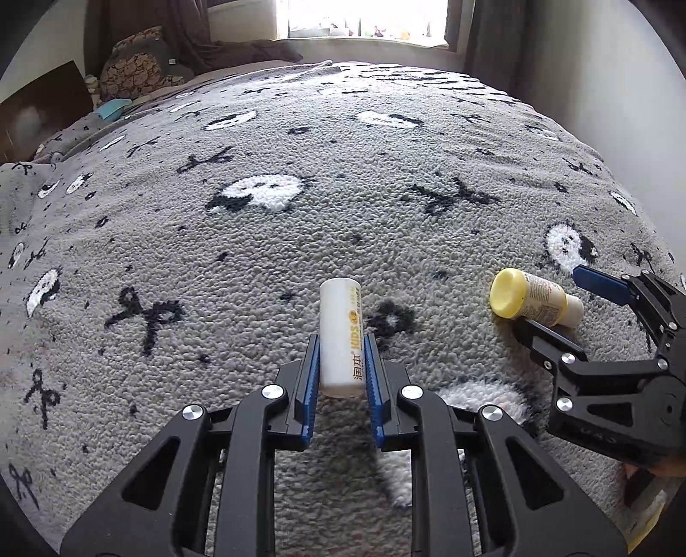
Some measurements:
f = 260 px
Is the white tube seen at x=341, y=345 more than 3 cm in width?
A) Yes
B) No
B
Please give distance of the white tube seen at x=341, y=345 from the grey fleece blanket seen at x=167, y=260.
A) 8 cm
B) 35 cm
C) 4 cm
D) 17 cm
D
Determine whether the grey fleece blanket seen at x=167, y=260 or the white tube seen at x=341, y=345 is closer to the camera.
A) the white tube
B) the grey fleece blanket
A
